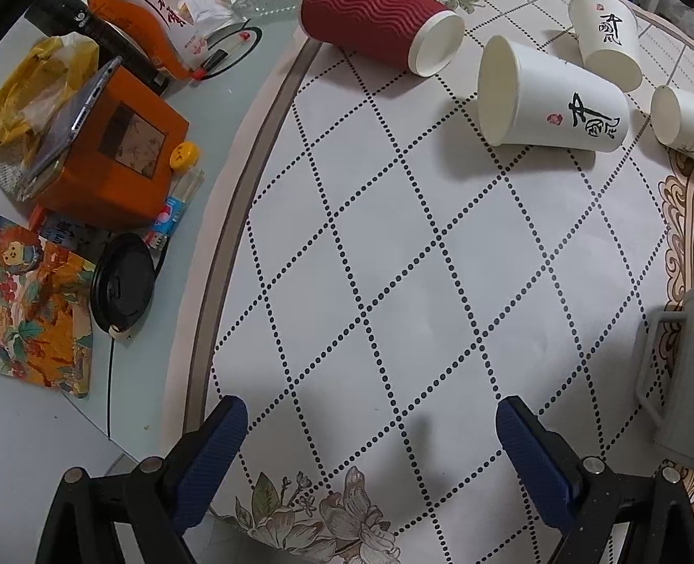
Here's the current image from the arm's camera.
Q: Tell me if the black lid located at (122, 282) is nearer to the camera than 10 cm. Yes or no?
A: no
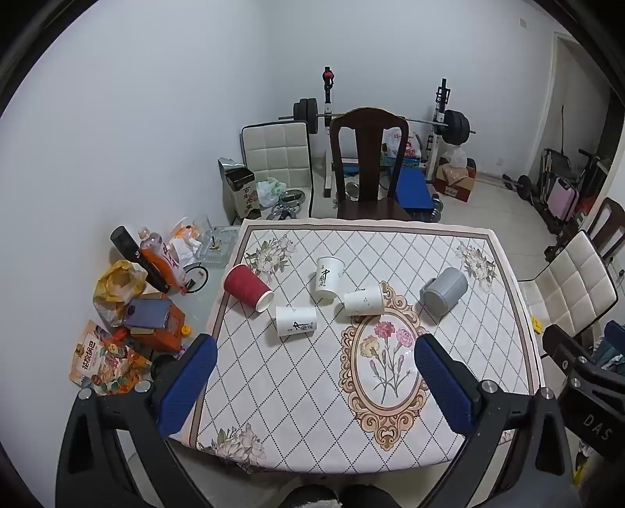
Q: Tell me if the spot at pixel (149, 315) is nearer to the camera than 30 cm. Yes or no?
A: no
